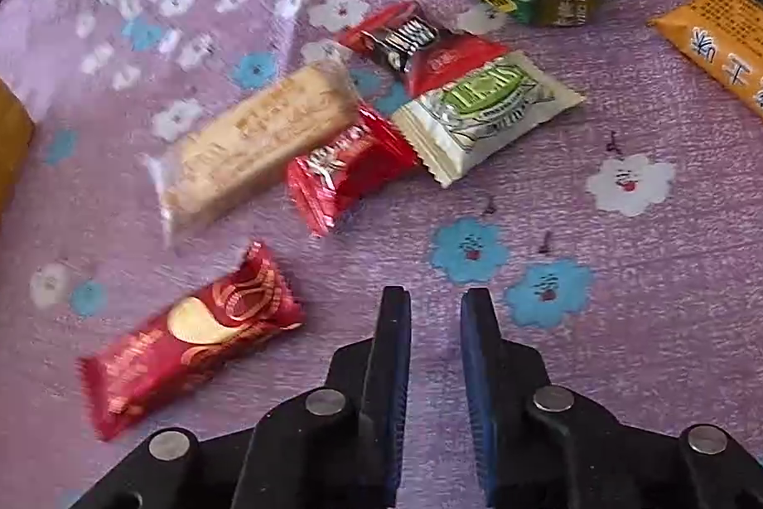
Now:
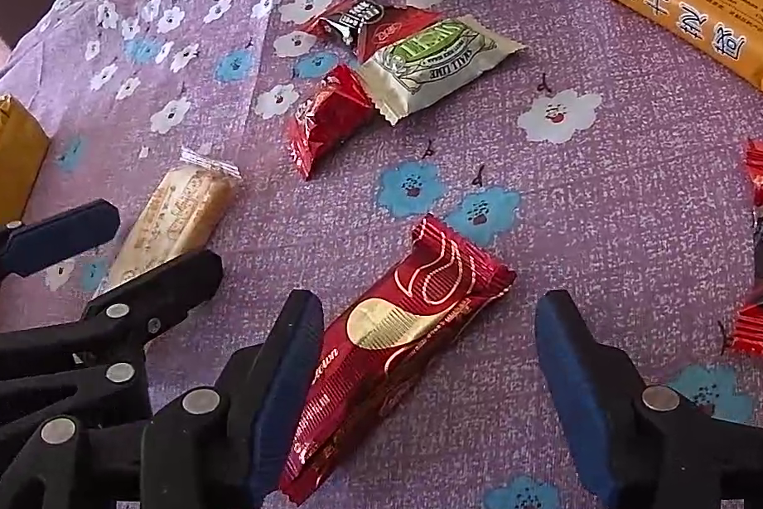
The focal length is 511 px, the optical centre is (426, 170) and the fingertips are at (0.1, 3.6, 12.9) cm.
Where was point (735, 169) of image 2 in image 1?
out of view
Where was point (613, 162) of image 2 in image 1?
[685, 243]
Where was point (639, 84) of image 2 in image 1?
[711, 158]
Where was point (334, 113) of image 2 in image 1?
[374, 163]
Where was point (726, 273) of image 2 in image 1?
out of view
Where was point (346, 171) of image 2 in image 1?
[394, 221]
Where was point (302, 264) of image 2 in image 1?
[346, 326]
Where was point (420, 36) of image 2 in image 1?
[476, 81]
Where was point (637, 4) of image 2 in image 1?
[713, 67]
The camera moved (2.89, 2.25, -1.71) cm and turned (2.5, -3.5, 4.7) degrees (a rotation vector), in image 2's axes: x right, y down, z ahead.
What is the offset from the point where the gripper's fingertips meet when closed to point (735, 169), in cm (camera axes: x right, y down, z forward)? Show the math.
In image 1: out of view, so can't triangulate
Depth by eye ≈ 12.9 cm
Right of the camera ≈ 9.0 cm
Down from the camera ≈ 0.0 cm
Offset = (right, down, depth) − fingertips = (9.0, 0.0, 12.9) − (0.1, 3.6, 12.9) = (8.9, -3.6, 0.0) cm
Between the fingers? no
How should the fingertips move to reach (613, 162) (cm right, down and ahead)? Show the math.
In image 1: (685, 243)
Lens distortion: too large to triangulate
Depth by eye ≈ 14.4 cm
Right of the camera ≈ 5.5 cm
Down from the camera ≈ -0.2 cm
Offset = (right, down, depth) − fingertips = (5.5, -0.2, 14.4) − (0.1, 3.6, 12.9) = (5.4, -3.8, 1.5) cm
Between the fingers? no
